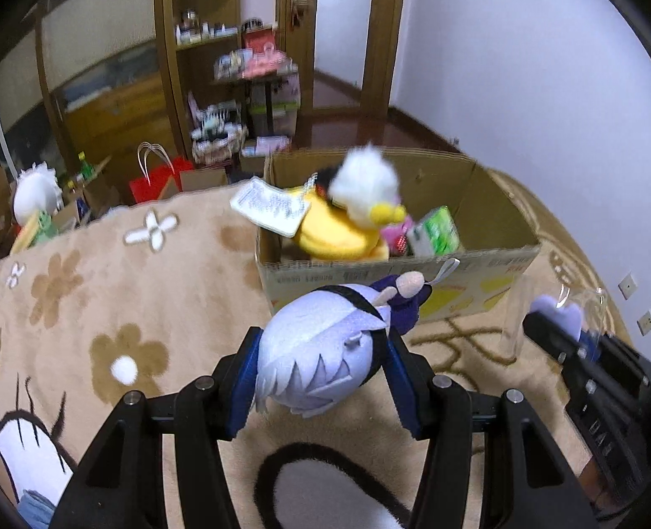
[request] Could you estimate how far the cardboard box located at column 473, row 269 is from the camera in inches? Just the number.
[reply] 6.8
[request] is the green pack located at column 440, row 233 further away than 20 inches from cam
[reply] no
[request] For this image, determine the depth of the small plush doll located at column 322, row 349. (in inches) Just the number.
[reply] 3.2
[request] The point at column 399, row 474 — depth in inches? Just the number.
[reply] 6.0
